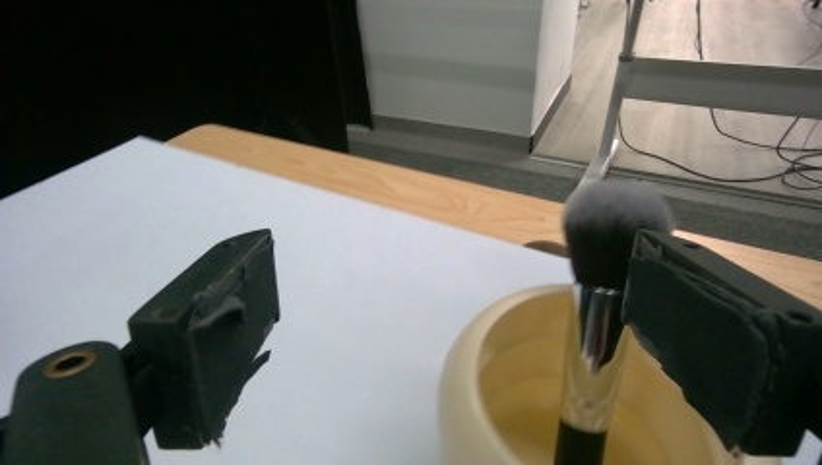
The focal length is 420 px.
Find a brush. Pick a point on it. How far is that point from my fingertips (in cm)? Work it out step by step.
Where the fingertips would meet: at (443, 256), depth ≈ 11.2 cm
Brush: at (611, 208), depth ≈ 14.2 cm
Forward = object depth - fingertip depth = 14.2 - 11.2 = 3.0 cm
Right of the fingertips ≈ 5.9 cm
Down from the fingertips ≈ -1.5 cm
Total distance = √(forward² + right² + down²) = √(3.0² + 5.9² + (-1.5)²) = 6.8 cm
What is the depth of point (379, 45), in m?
1.803
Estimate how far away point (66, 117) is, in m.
0.977
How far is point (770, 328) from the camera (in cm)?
6.1
